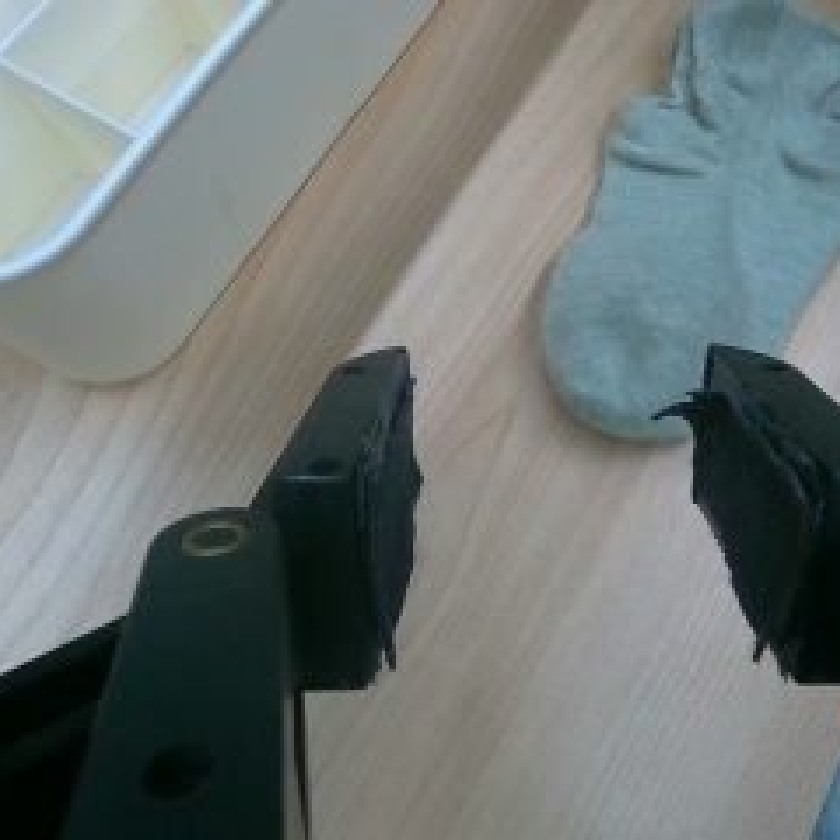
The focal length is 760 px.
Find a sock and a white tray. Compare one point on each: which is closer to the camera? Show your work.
Sock: at (743, 155), depth ≈ 24.1 cm
White tray: at (47, 152), depth ≈ 21.3 cm
Compare the depths: 21.3 < 24.1
Closer to the camera: white tray
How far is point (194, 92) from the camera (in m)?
0.16
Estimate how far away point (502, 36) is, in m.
0.26
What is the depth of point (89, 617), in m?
0.20
